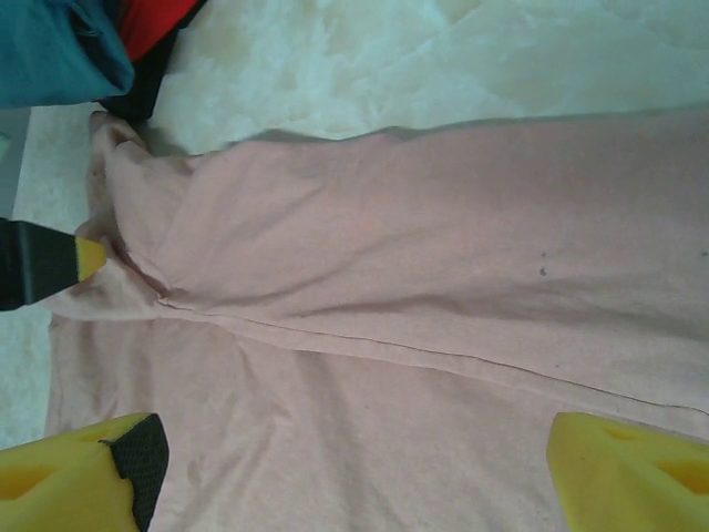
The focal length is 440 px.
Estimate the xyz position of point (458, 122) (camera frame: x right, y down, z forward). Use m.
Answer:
(0.057, -0.081, 0.238)

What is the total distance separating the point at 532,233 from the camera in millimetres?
209

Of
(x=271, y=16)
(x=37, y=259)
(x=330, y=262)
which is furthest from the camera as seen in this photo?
(x=271, y=16)

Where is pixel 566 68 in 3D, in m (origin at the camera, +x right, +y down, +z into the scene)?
(0.103, -0.098, 0.209)

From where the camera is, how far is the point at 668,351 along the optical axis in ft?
0.575

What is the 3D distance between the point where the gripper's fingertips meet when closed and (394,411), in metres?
0.153

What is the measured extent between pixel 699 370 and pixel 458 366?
0.323 ft

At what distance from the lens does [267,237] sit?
303mm

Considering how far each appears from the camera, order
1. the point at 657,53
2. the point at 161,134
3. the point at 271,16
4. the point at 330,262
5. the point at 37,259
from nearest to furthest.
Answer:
1. the point at 657,53
2. the point at 330,262
3. the point at 37,259
4. the point at 271,16
5. the point at 161,134

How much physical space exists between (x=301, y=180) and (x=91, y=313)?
0.803 feet

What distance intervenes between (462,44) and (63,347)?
0.471 metres

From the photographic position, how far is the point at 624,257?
187 millimetres

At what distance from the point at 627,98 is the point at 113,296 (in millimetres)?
389

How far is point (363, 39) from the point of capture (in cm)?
28.0

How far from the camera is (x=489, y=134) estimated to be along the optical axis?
0.226 metres

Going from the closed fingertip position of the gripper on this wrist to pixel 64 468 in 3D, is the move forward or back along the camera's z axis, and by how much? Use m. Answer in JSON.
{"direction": "back", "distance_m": 0.025}

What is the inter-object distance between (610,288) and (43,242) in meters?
0.354

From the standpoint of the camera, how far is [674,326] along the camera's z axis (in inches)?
6.90

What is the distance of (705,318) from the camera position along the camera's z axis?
170 mm

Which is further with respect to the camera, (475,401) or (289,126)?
(289,126)

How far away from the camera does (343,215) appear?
0.270 metres

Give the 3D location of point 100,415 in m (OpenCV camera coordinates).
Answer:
(-0.237, 0.134, 0.402)

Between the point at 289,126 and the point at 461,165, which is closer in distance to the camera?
the point at 461,165

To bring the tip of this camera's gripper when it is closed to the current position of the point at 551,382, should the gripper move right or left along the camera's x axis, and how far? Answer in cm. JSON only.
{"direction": "right", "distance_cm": 8.9}

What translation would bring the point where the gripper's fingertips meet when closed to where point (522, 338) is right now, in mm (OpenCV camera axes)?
(79, -3, 113)

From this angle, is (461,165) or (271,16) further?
(271,16)

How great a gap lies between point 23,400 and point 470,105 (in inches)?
22.30
